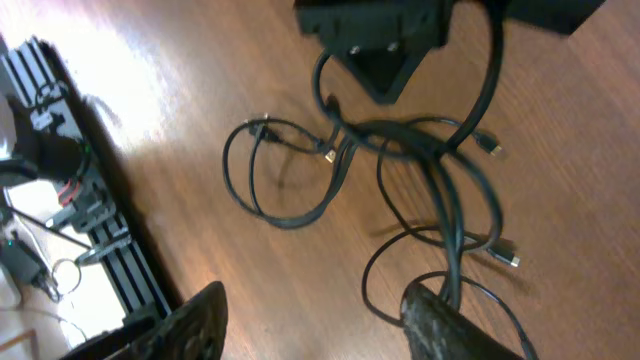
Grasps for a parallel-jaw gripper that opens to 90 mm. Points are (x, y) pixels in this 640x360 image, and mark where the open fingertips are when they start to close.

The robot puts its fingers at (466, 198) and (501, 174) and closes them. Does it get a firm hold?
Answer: Yes

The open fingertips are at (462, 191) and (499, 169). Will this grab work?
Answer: Yes

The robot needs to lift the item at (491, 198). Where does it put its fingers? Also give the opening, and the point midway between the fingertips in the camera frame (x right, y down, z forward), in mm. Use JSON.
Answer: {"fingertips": [[471, 194], [497, 179]], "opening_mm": 35, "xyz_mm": [202, 9, 390]}

